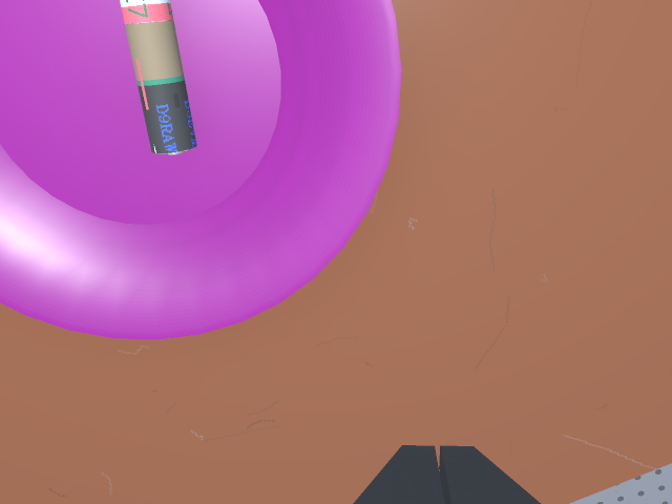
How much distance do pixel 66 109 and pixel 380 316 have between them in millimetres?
129

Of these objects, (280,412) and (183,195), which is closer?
(183,195)

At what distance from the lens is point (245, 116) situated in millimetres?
217

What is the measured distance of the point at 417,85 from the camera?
0.707 ft

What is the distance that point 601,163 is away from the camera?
0.223 metres

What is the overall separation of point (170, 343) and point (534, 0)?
17.6cm

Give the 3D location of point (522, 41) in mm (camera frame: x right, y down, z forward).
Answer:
(60, -68, 210)

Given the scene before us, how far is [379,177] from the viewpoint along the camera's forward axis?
0.209 metres

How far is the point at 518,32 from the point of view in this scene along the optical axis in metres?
0.209

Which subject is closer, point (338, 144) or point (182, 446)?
point (338, 144)

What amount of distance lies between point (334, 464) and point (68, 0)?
0.635ft

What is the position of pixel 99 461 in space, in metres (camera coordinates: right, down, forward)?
(-0.096, 0.085, 0.271)

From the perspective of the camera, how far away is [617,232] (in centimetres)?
23.1

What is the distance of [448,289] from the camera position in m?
0.241

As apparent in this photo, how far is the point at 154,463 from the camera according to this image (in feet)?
0.888

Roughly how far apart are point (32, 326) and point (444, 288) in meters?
0.154

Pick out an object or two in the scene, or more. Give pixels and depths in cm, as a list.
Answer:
- plate [124, 215]: 23.0 cm
- battery [159, 75]: 19.9 cm
